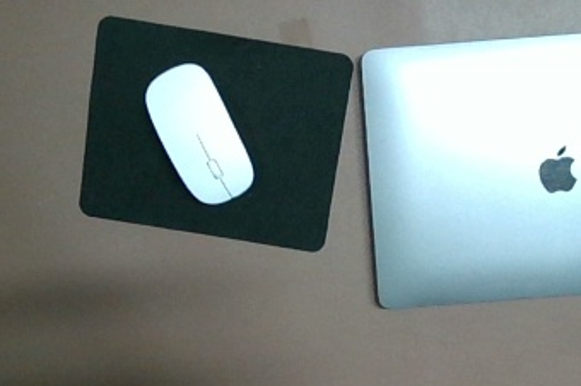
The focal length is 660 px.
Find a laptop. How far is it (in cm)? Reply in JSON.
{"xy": [554, 164], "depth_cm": 53.8}
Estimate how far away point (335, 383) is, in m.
0.57
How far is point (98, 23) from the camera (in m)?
0.53
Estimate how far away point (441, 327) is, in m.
0.57
